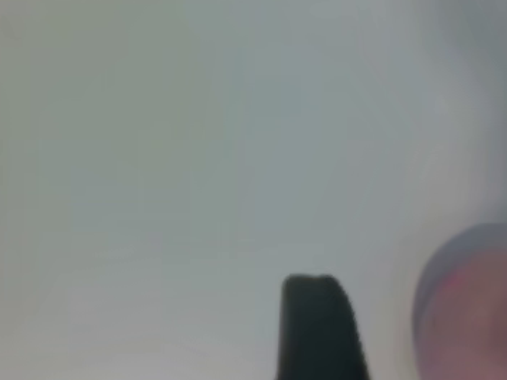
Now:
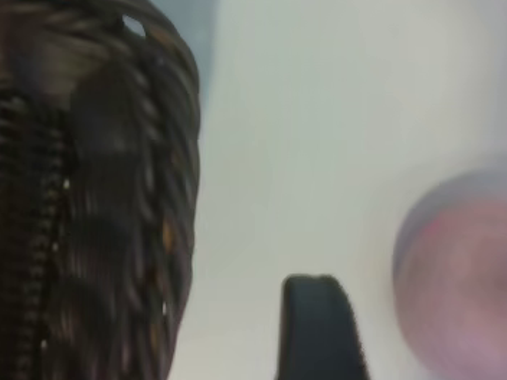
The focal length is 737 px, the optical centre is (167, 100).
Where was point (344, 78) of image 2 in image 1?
[352, 137]
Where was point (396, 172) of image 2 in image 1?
[409, 228]
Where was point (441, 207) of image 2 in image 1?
[455, 263]
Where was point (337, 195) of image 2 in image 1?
[351, 253]
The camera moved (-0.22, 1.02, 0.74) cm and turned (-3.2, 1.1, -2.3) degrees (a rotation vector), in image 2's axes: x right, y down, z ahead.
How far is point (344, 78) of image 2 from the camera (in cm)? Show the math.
Same point in image 1: (352, 137)
Lens distortion: small
With the camera's turn undone = (352, 137) rotated by (3.2, -1.1, 2.3) degrees = (336, 103)
Parallax in y = 103 - 78 = 25 px
Pixels from centre = 103 - 100 = 3 px
Depth = (focal length * move down - pixels from centre * move ahead) / parallax = (737 * 1.02 - 3 * 0.74) / 25 = (751.74 - 2.22) / 25 = 749.52 / 25 = 30.0 cm
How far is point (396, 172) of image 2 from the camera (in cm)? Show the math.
Same point in image 1: (409, 228)
Lens distortion: small
With the camera's turn undone = (409, 228) rotated by (3.2, -1.1, 2.3) degrees = (387, 194)
Parallax in y = 194 - 172 = 22 px
Pixels from centre = 194 - 100 = 94 px
Depth = (focal length * move down - pixels from centre * move ahead) / parallax = (737 * 1.02 - 94 * 0.74) / 22 = (751.74 - 69.56) / 22 = 682.18 / 22 = 31.0 cm
